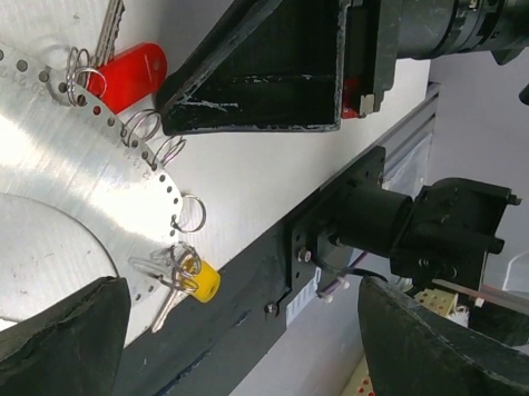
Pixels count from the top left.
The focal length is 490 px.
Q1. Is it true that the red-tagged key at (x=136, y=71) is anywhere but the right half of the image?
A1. yes

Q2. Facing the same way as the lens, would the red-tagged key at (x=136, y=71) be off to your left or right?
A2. left

